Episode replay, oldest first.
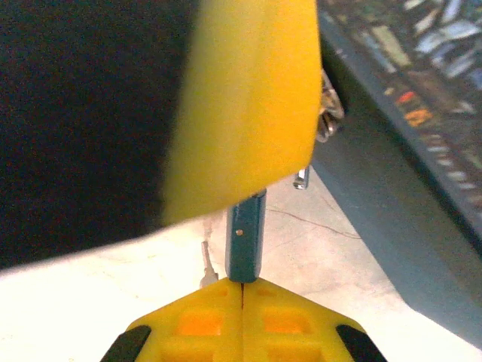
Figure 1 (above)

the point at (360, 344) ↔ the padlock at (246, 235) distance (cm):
3.6
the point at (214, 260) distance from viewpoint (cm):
12.0
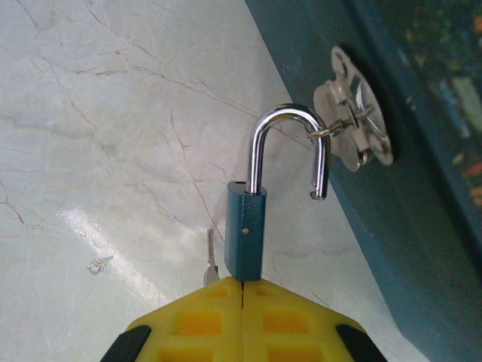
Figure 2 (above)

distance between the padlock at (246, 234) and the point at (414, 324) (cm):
6.1
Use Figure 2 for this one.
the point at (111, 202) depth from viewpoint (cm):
12.2
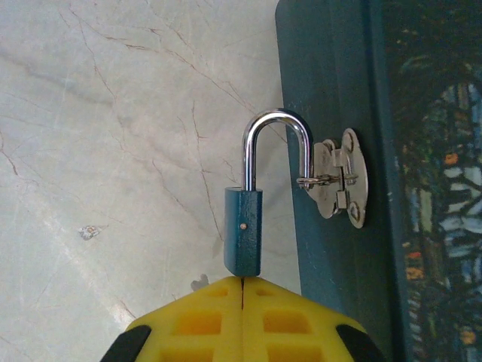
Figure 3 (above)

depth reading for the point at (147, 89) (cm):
12.6
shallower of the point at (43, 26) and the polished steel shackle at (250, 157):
polished steel shackle at (250, 157)
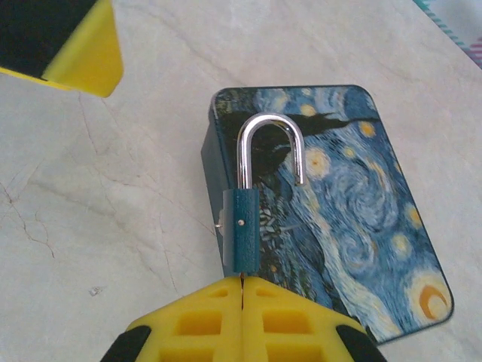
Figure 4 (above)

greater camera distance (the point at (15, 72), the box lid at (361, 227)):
box lid at (361, 227)
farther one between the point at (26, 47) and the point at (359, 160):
point at (359, 160)
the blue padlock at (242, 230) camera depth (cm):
9.3
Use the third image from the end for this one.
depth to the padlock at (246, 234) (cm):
8.2
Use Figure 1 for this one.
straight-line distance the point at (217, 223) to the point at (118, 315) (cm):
5.6
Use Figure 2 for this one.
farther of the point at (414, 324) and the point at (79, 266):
point at (79, 266)
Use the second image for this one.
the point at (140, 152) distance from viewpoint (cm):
12.1
